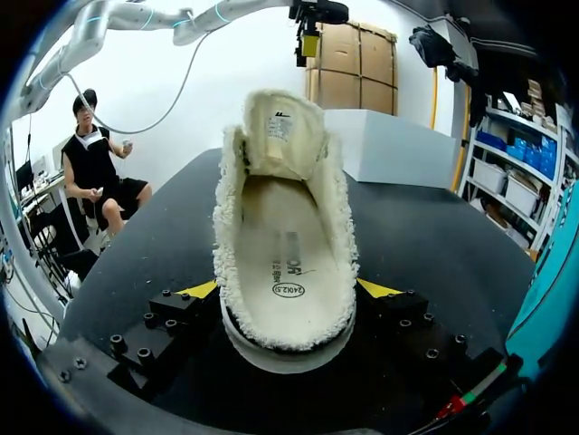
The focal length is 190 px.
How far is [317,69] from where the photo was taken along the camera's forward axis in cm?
111.2

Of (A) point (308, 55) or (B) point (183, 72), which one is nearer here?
(A) point (308, 55)

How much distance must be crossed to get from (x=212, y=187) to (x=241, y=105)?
1.294 metres

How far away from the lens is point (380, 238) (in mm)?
190

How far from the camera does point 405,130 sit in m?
0.305

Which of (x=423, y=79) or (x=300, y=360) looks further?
(x=423, y=79)

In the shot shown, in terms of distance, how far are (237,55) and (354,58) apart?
0.923m

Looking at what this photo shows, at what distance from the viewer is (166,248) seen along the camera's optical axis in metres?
0.158

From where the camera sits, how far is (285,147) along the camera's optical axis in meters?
0.164

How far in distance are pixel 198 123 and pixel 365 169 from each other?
145.0 cm

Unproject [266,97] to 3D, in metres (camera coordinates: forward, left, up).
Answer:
(0.139, 0.020, 0.099)

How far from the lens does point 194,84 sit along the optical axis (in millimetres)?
1127

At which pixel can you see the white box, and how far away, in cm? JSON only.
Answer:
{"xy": [398, 149], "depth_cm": 32.6}

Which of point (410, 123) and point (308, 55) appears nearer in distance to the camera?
point (308, 55)

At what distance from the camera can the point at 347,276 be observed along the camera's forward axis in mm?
83

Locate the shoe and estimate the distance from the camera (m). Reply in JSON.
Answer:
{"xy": [281, 208], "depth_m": 0.167}

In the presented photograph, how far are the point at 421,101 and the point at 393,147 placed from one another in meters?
1.324

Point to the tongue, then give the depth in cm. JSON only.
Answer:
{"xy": [276, 131], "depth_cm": 15.8}

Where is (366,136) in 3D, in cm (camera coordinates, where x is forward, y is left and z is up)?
(31.0, -14.2, 14.4)

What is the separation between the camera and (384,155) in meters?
0.331

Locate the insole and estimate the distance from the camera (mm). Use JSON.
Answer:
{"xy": [285, 258], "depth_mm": 123}
